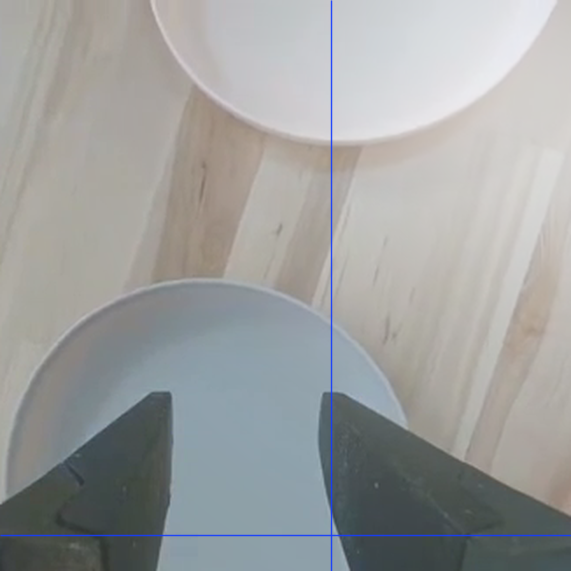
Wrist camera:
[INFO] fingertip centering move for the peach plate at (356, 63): 63 mm to the right, 78 mm up.
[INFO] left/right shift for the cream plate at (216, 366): 4 mm to the left.
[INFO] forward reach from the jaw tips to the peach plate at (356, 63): 198 mm.
